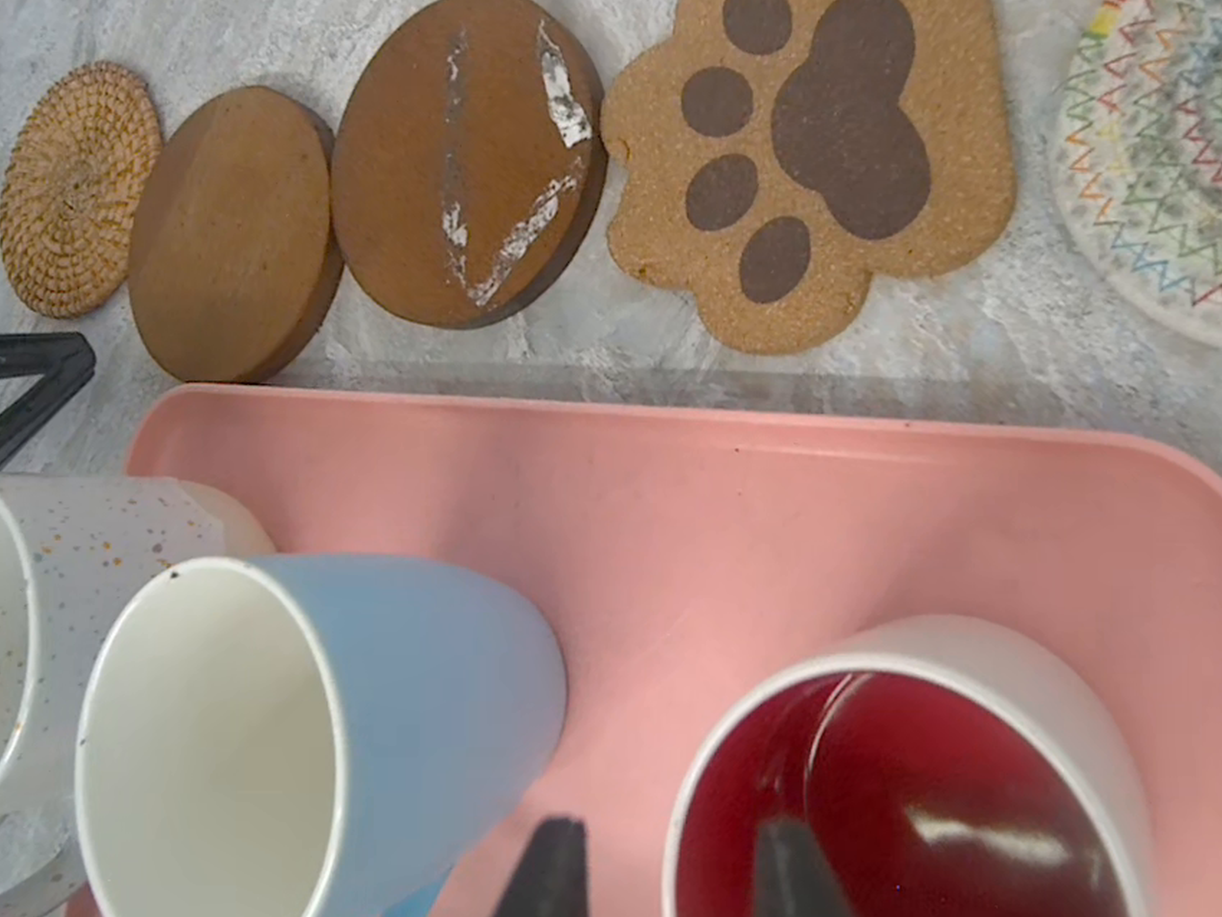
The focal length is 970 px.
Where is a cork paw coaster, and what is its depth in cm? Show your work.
Position in the image: (812, 115)
Edge pixels: (612, 149), (1008, 138)
Apparent span = sqrt((1008 - 612)^2 + (149 - 138)^2) = 396 px
Physical span ≈ 12.2 cm
Distance = focal length * physical span / apparent span = 970 * 12.2 / 396 = 29.9 cm
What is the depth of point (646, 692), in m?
0.28
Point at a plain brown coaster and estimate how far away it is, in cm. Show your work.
Position in the image: (229, 246)
Edge pixels: (235, 89), (235, 381)
Apparent span = 381 - 89 = 292 px
Physical span ≈ 10.9 cm
Distance = focal length * physical span / apparent span = 970 * 10.9 / 292 = 36.2 cm
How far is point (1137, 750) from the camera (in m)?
0.22
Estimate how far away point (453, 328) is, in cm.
33.2
